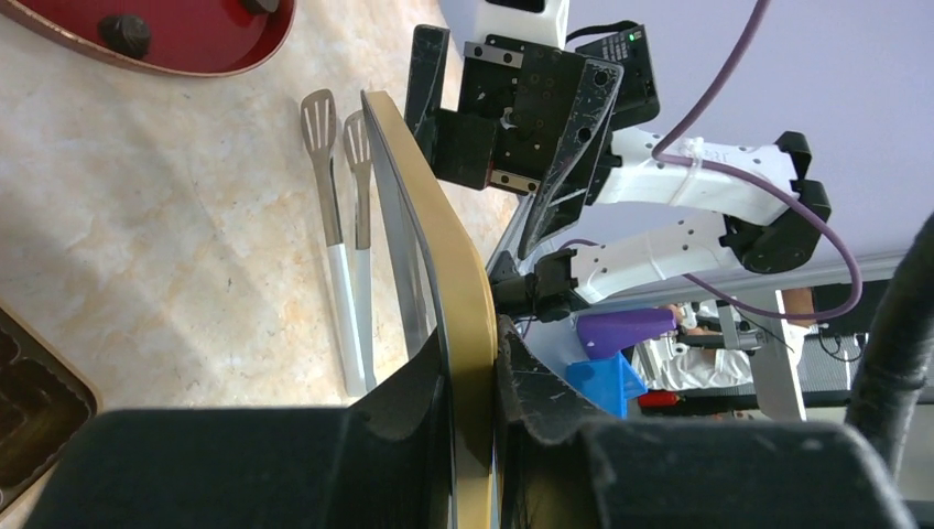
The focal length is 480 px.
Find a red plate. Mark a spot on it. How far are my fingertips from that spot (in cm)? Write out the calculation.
Where the fingertips would meet: pixel (474, 326), depth ≈ 14.9 cm
Red plate: pixel (215, 41), depth ≈ 38.1 cm
Forward = object depth - fingertip depth = 38.1 - 14.9 = 23.2 cm
Right of the fingertips ≈ -21.0 cm
Down from the fingertips ≈ -20.0 cm
Distance = √(forward² + right² + down²) = √(23.2² + (-21.0)² + (-20.0)²) = 37.1 cm
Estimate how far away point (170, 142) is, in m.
0.34
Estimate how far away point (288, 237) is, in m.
0.42
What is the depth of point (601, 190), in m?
0.44
